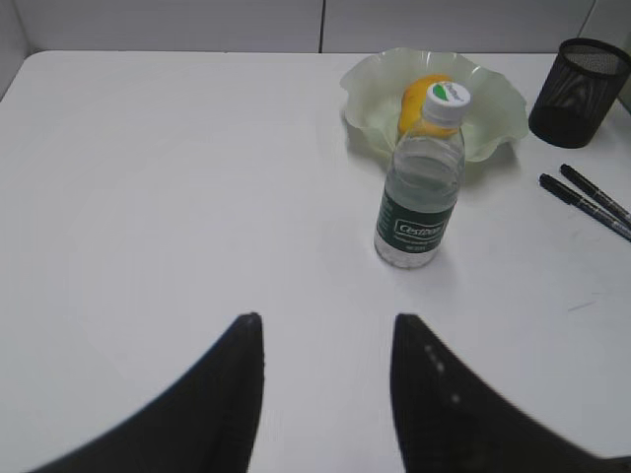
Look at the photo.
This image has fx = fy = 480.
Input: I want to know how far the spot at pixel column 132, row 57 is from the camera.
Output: around 25.9 in
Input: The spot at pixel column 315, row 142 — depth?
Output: around 22.0 in
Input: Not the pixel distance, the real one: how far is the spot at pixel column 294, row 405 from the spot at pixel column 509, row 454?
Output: around 12.0 in
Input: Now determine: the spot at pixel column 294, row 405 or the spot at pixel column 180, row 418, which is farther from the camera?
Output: the spot at pixel column 294, row 405
